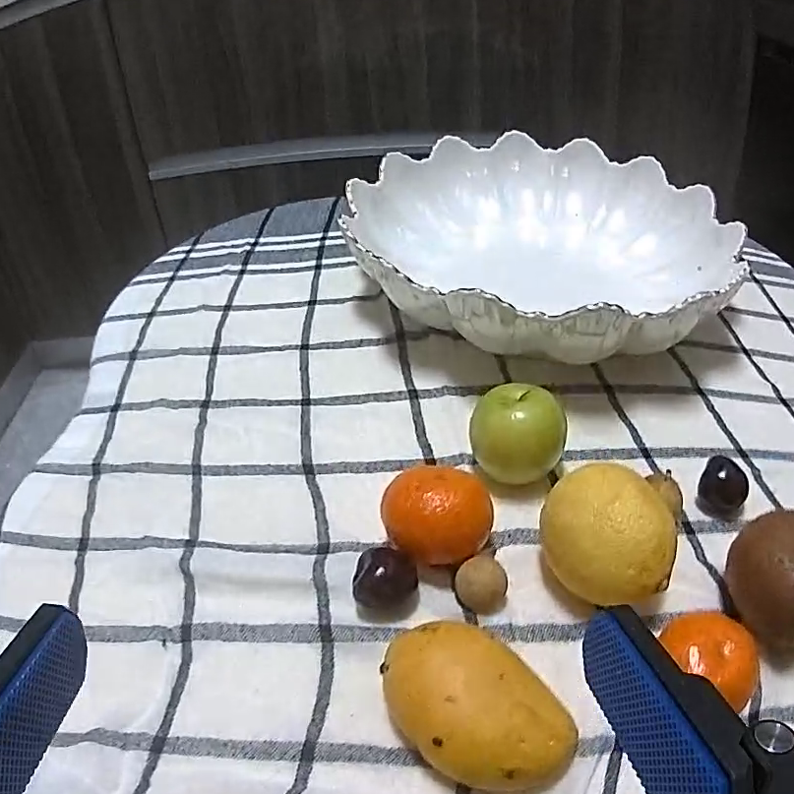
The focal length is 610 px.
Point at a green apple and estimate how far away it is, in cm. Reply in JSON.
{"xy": [517, 431], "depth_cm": 26.7}
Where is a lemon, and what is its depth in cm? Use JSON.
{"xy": [607, 534], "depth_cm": 20.8}
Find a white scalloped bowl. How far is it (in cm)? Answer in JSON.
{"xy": [543, 252], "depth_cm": 44.3}
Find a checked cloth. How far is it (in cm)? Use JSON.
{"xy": [195, 458], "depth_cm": 32.8}
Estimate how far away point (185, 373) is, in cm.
38.5
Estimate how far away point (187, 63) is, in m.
0.779
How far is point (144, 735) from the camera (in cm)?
21.4
